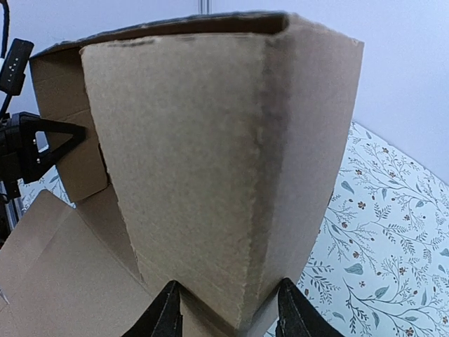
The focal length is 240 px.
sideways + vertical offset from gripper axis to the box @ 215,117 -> The move is 0.1 in left and 3.0 in up.
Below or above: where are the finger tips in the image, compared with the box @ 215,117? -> The finger tips appear below the box @ 215,117 in the image.
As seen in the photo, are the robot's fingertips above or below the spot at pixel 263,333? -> In the photo, the robot's fingertips are above the spot at pixel 263,333.
